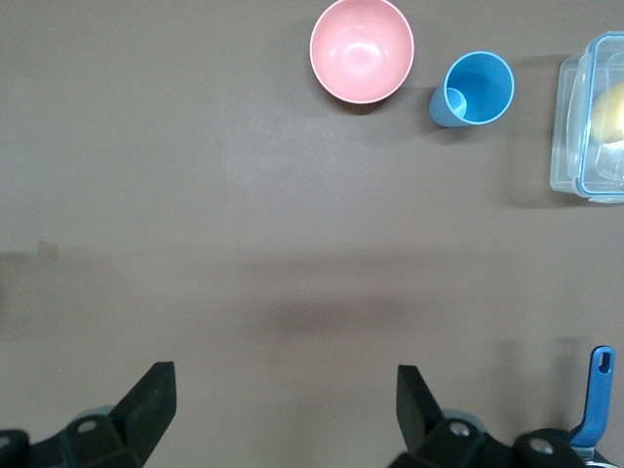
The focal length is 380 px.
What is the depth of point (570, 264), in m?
0.569
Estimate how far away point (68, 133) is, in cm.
54.8
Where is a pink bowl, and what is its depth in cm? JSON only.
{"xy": [363, 39], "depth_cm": 51.5}
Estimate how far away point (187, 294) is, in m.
0.576
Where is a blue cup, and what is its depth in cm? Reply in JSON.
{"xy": [475, 92], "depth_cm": 50.8}
